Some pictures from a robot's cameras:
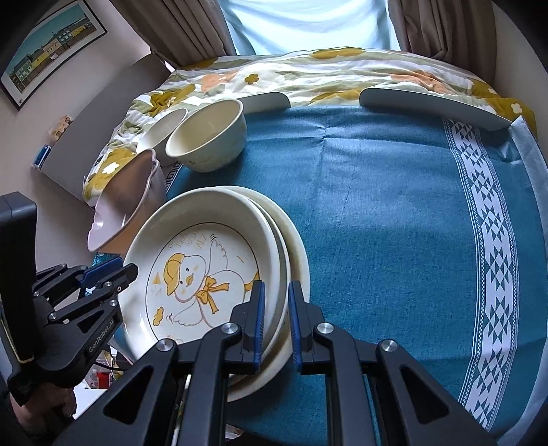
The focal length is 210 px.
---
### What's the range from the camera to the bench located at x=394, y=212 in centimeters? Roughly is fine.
17cm

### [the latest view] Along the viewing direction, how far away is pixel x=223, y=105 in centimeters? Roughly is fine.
27cm

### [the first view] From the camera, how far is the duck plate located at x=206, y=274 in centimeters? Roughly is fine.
16cm

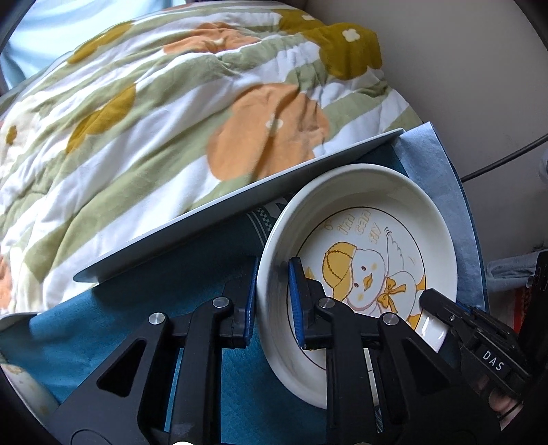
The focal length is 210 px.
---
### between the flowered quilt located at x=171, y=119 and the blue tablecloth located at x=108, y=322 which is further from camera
The flowered quilt

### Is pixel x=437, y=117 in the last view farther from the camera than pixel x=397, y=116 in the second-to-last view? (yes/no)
Yes

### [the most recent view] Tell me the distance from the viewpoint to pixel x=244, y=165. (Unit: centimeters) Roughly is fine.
37cm

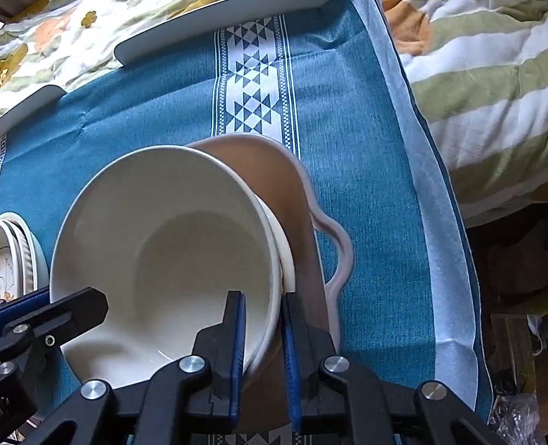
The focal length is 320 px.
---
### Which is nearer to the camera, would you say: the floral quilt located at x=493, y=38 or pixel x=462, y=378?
Pixel x=462, y=378

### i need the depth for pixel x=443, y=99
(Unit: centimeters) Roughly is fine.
38cm

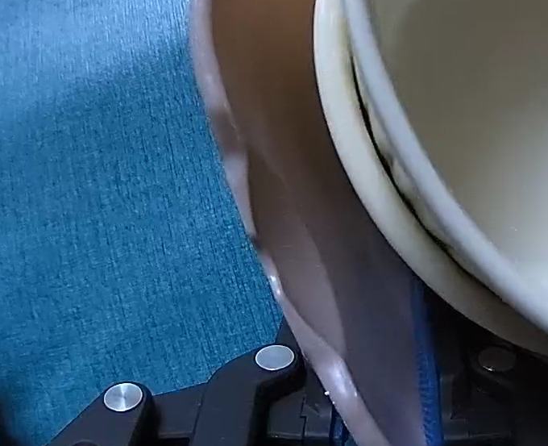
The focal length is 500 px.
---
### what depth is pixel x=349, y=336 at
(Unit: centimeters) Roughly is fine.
8cm

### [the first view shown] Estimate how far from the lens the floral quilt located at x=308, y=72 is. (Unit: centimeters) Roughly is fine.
66cm

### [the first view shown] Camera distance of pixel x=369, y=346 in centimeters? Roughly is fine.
7cm

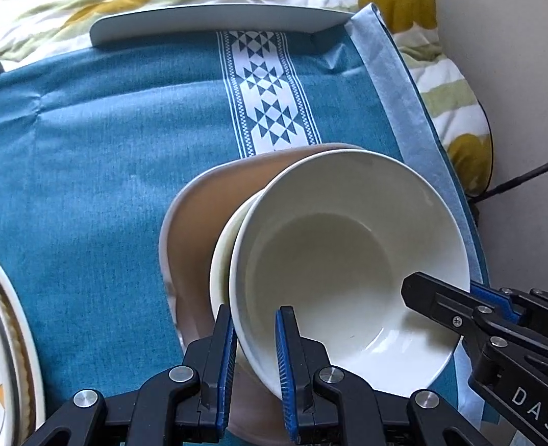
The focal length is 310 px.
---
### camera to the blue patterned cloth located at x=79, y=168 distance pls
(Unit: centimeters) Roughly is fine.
21cm

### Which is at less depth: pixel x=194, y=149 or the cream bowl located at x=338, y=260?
The cream bowl located at x=338, y=260

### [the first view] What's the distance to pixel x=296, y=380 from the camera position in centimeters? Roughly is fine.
14cm

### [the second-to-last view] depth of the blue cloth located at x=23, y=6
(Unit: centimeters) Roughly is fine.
16cm

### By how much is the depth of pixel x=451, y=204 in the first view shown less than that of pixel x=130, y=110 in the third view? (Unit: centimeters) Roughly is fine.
13cm

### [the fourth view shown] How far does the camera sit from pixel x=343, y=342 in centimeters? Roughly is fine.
8cm

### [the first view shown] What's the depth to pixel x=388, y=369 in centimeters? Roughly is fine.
5cm

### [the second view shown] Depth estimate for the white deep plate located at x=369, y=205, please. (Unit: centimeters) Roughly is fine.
16cm

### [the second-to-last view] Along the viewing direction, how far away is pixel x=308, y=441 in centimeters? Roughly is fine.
7cm

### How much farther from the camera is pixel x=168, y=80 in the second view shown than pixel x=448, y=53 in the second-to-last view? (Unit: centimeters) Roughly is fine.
23cm

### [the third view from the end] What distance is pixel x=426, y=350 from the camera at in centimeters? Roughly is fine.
16cm

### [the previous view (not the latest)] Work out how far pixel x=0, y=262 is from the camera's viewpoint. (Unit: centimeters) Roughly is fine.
14cm

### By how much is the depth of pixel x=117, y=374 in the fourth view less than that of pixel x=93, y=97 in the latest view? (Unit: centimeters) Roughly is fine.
10cm

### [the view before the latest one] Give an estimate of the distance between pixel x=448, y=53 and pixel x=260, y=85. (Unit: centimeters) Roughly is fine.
4cm

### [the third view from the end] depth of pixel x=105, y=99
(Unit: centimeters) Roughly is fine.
30cm

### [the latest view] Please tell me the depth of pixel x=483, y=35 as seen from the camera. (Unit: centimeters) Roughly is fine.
68cm

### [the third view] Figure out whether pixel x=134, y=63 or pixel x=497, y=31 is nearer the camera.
Pixel x=134, y=63

